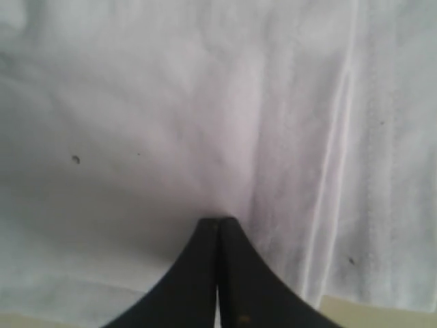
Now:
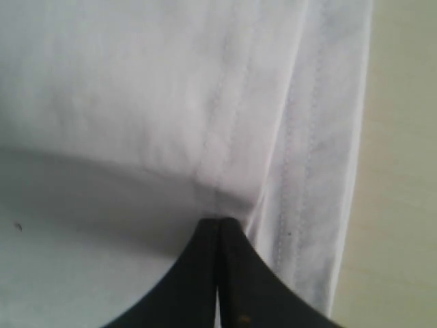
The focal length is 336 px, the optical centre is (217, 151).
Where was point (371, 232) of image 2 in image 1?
out of view
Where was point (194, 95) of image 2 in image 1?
out of view
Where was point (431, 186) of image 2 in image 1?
out of view
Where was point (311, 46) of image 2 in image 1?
out of view
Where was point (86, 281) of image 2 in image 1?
out of view
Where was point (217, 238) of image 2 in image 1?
on the gripper
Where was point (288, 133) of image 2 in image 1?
out of view
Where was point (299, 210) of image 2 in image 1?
out of view
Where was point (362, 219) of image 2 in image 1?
out of view
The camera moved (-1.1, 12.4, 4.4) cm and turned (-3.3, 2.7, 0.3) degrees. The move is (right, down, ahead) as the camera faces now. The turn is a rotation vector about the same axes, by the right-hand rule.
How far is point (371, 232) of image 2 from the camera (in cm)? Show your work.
In image 1: out of view, so can't triangulate
Estimated depth ≈ 12.4 cm
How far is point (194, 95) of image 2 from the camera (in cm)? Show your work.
In image 1: out of view, so can't triangulate
Estimated depth ≈ 11.2 cm
